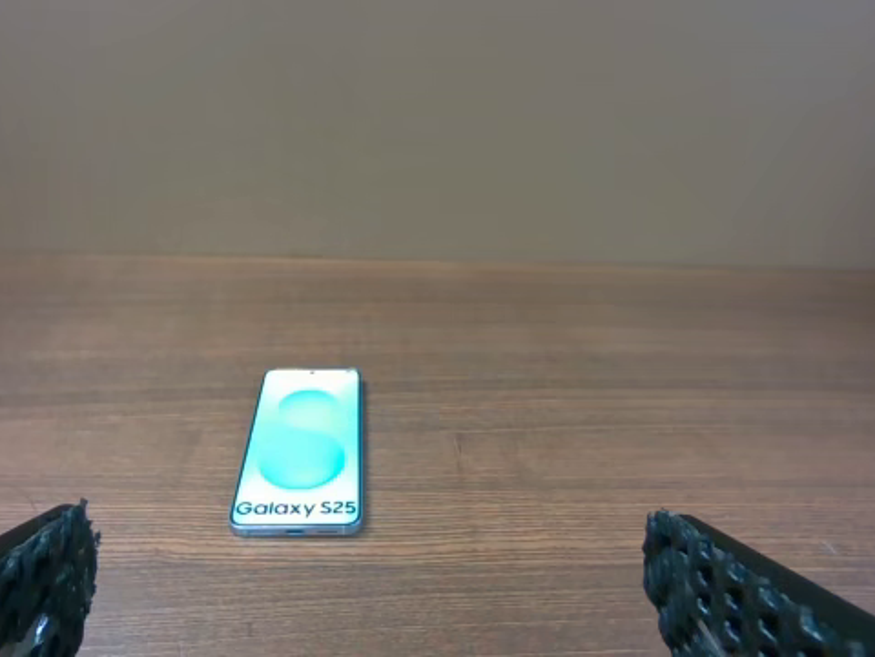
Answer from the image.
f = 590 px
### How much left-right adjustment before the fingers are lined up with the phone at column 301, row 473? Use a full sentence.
The left/right gap between the gripper fingers and the phone at column 301, row 473 measures 4.5 cm to the left.

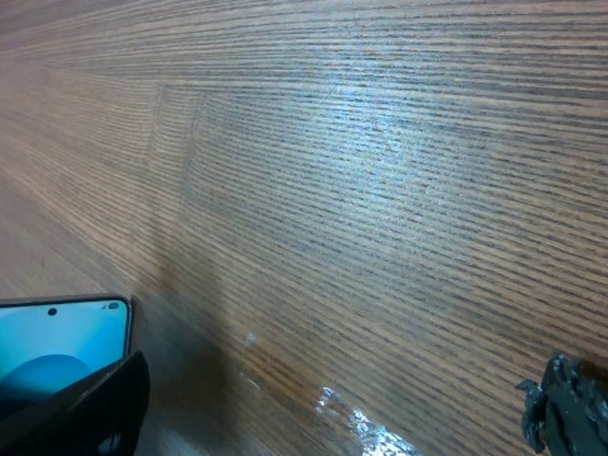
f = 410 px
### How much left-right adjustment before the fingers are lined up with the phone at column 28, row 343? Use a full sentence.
The left/right gap between the gripper fingers and the phone at column 28, row 343 measures 12.0 cm to the left.

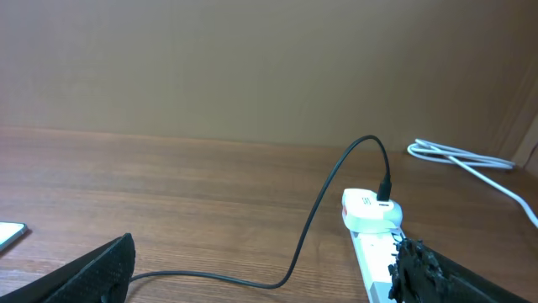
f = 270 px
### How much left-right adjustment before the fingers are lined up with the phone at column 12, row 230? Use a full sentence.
The left/right gap between the gripper fingers and the phone at column 12, row 230 measures 31.4 cm to the left.

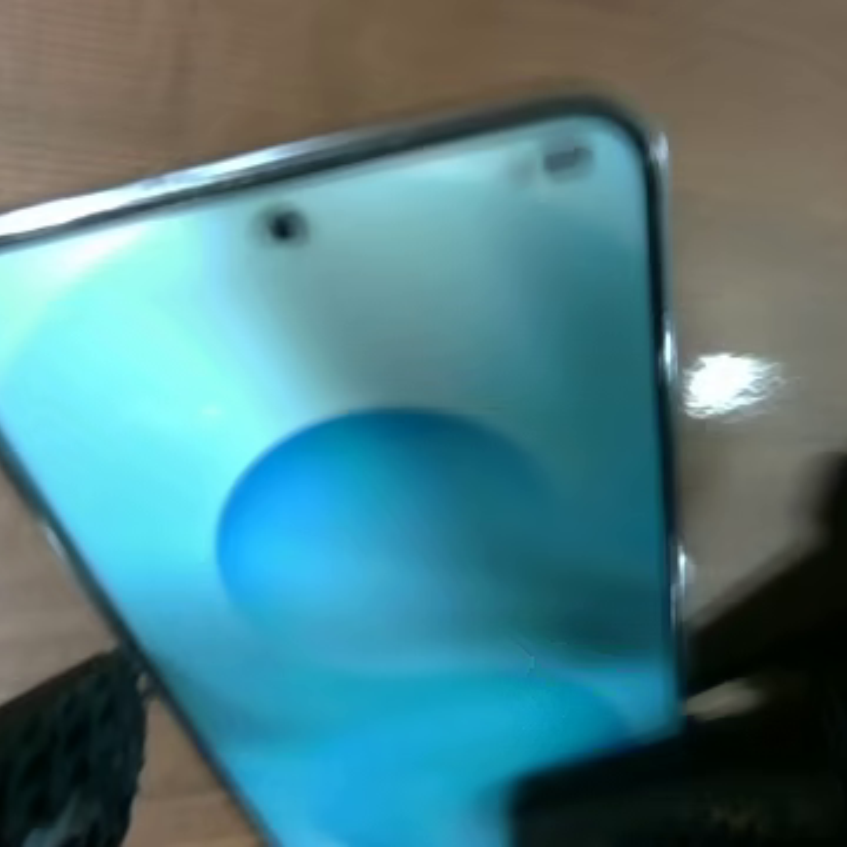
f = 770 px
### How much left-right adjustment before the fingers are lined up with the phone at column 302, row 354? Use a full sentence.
The left/right gap between the gripper fingers and the phone at column 302, row 354 measures 1.9 cm to the left.

